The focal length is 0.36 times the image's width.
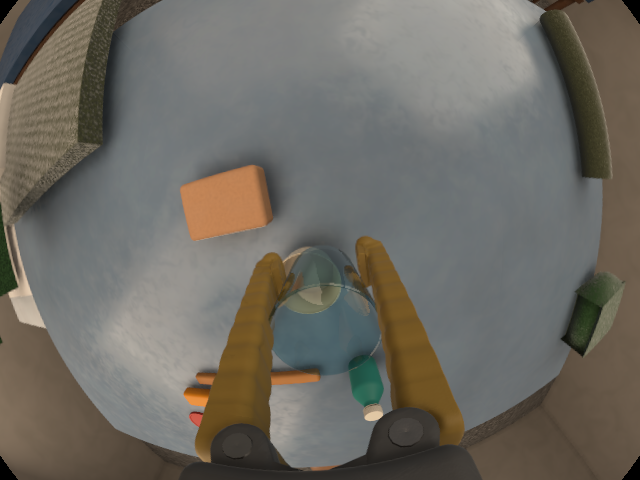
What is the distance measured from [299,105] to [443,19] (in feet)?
1.25

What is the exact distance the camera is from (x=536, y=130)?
325mm

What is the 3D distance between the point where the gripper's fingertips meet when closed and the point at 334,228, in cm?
14.9

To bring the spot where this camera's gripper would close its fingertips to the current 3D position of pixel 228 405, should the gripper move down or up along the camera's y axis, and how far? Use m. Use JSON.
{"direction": "down", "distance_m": 0.032}

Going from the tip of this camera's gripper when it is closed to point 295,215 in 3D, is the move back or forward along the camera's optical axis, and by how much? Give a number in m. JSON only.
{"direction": "forward", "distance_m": 0.135}

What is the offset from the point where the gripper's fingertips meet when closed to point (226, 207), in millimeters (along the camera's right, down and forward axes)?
(-133, -71, 76)

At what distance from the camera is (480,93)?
12.40 inches

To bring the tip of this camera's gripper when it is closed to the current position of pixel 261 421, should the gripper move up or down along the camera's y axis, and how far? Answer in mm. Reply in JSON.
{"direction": "down", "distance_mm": 43}

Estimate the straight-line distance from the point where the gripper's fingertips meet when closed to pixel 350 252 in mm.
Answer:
158

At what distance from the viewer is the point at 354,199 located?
36.3cm

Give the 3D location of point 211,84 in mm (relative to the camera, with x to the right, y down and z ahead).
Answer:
(-190, -272, 312)

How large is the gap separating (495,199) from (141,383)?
3.446ft

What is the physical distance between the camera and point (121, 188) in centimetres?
34.8

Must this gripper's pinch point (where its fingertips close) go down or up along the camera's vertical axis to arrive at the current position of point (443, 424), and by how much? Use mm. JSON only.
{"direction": "down", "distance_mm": 26}

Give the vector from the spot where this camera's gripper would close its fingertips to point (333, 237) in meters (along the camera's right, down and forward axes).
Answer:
(0.021, -0.029, 0.144)

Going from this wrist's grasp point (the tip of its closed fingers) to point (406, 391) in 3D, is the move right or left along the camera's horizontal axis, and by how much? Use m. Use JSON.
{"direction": "right", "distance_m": 0.027}

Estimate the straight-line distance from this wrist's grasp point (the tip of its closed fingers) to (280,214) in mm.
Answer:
163

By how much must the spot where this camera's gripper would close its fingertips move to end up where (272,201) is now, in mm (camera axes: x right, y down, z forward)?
(-76, -87, 130)

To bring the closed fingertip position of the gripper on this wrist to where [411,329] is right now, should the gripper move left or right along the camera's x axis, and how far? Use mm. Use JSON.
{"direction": "right", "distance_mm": 38}
